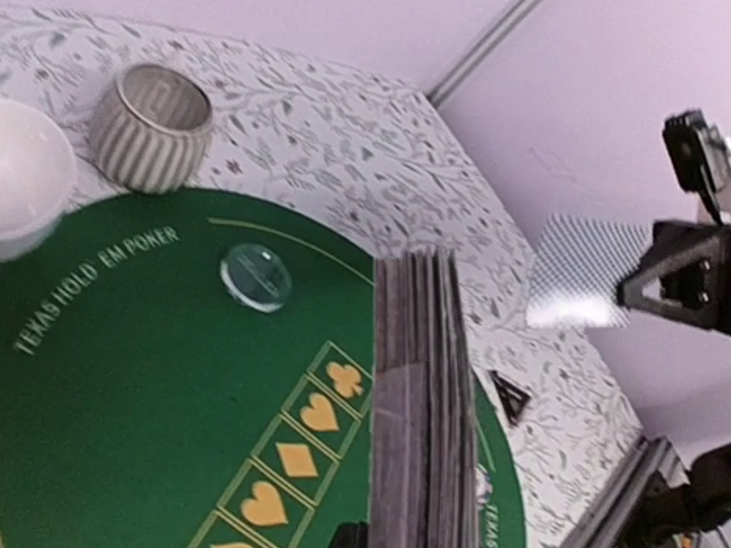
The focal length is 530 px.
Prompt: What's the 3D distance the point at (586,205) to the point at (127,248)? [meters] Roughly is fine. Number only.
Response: 0.69

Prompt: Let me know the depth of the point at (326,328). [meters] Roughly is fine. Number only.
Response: 0.45

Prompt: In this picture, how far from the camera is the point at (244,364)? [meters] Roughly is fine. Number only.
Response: 0.38

